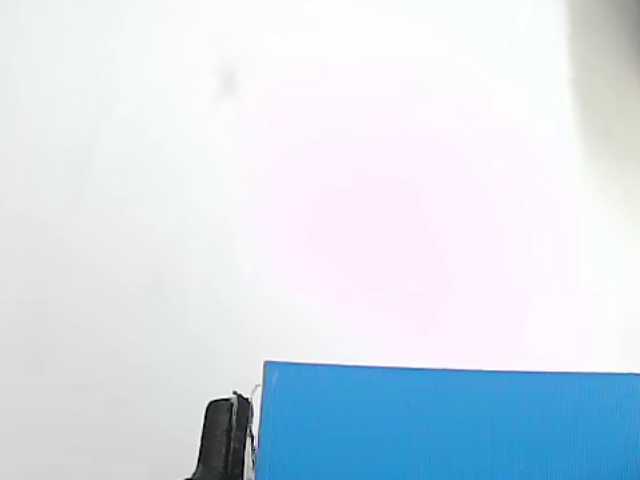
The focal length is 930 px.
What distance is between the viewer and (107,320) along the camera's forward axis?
33.8 centimetres

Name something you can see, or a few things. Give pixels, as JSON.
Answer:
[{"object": "held blue cube", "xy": [450, 477]}]

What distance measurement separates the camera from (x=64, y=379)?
0.326 meters

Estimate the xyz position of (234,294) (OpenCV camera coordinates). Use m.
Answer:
(-0.032, 0.021, 0.347)

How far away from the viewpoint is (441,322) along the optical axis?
1.143 ft

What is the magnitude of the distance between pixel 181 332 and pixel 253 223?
0.174ft

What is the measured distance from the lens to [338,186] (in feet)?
1.223

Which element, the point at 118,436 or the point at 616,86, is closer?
the point at 118,436

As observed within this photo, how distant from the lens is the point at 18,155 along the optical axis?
1.212 feet

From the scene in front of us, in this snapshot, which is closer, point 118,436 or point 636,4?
point 118,436

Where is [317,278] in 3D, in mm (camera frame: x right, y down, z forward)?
(-1, 15, 353)

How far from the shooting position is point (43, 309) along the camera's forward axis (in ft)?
1.109

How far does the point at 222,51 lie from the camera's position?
0.402m

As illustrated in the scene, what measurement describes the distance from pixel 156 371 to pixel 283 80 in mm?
141

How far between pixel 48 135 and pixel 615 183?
0.805ft

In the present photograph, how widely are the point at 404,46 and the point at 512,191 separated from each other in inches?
3.41

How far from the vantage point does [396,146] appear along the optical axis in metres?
0.384
